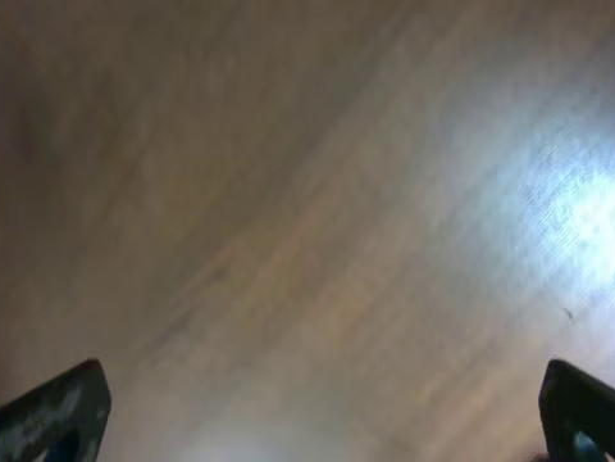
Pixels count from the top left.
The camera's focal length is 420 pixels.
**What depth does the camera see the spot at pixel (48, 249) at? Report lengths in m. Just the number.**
0.296

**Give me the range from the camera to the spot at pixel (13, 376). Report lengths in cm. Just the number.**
32.5

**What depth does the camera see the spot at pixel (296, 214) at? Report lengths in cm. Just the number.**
28.7

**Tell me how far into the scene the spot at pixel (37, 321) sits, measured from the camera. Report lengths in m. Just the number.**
0.312

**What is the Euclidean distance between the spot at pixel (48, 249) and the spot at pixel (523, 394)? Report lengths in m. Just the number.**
0.377

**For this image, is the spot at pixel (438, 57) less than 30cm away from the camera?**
Yes.

